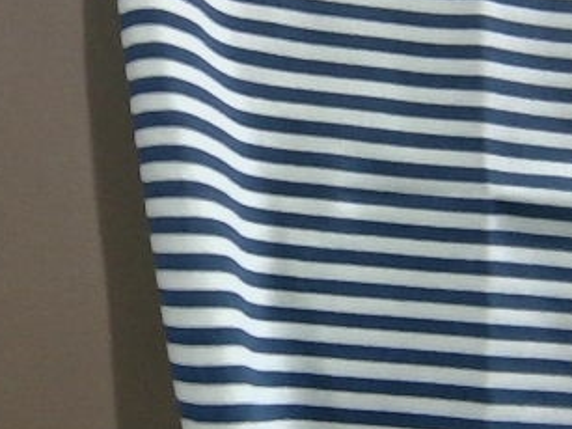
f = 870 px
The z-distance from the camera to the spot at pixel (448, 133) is 18.4 centimetres.
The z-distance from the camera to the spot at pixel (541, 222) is 18.7 centimetres.
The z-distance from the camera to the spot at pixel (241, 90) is 17.6 centimetres.
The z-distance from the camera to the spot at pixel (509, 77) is 18.7 centimetres.
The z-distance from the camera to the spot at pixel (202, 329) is 16.0 centimetres.
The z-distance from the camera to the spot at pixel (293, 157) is 17.8 centimetres.
